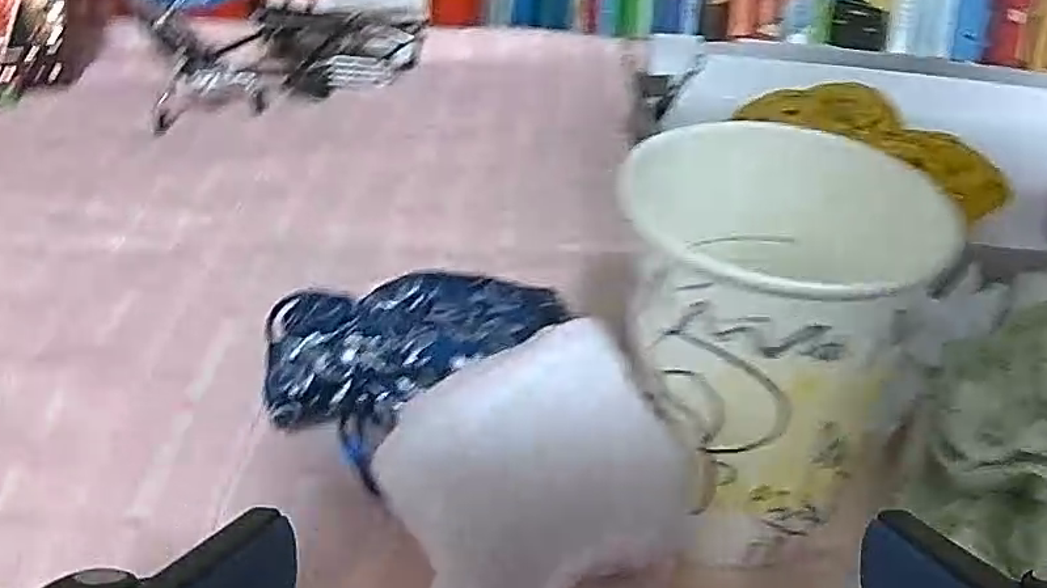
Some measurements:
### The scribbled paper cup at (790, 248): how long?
4.0 inches

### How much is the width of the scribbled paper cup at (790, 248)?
2.4 inches

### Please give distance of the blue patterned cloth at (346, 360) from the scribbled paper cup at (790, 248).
4.7 inches

